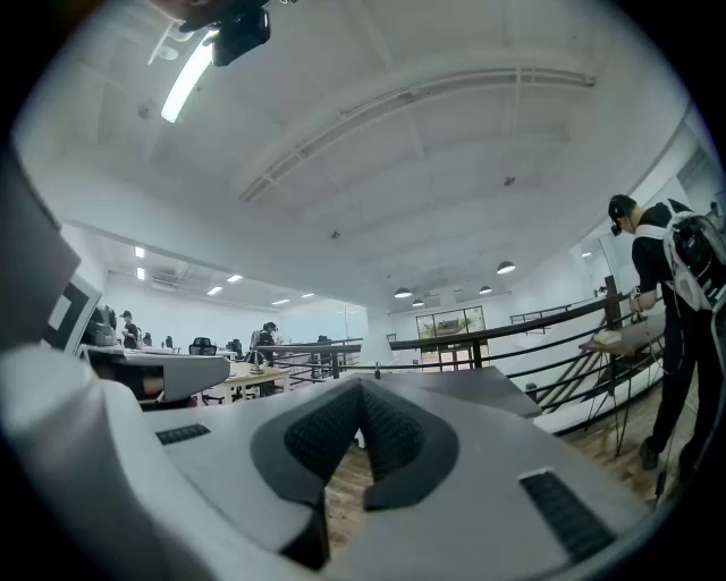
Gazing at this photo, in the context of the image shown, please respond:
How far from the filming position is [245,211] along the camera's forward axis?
2.172 metres

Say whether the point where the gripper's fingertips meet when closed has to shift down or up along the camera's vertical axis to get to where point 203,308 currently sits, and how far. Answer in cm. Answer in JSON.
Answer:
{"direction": "down", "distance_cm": 55.8}

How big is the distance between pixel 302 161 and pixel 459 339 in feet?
8.468

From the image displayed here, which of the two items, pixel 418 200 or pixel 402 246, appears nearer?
pixel 418 200

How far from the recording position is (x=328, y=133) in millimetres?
1479

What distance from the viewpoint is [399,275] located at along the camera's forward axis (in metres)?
5.678

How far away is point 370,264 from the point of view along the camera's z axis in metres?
5.095

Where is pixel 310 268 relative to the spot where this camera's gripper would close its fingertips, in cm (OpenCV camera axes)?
(-106.5, -49.5, 327.4)

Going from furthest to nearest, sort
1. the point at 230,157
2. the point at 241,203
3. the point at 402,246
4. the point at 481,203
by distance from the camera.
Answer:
the point at 402,246
the point at 481,203
the point at 241,203
the point at 230,157

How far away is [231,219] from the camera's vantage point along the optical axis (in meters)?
1.981

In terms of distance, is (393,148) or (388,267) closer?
(393,148)

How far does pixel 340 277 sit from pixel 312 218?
160.2 cm

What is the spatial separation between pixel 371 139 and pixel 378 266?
3.612 meters

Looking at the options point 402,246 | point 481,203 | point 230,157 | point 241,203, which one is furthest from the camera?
point 402,246

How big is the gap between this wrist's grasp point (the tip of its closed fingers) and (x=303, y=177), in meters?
2.831

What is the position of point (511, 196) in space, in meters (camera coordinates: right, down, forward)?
(3.058, -1.927, 2.616)

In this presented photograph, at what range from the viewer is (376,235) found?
386.3cm

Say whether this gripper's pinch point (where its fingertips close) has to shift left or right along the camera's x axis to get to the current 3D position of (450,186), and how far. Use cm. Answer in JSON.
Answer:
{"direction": "right", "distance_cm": 157.7}

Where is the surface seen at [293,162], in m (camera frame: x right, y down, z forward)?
(-0.876, -1.601, 1.774)

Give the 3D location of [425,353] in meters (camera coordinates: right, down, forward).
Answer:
(2.319, 2.336, 5.882)

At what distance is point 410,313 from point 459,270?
2.385 metres

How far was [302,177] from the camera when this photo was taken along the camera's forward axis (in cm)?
218.3

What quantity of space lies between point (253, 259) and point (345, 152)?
2014 millimetres

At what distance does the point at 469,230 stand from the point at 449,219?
78.6 cm

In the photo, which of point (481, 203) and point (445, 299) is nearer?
point (481, 203)

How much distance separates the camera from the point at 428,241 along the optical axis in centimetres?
411.7

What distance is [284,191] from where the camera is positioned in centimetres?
234.9
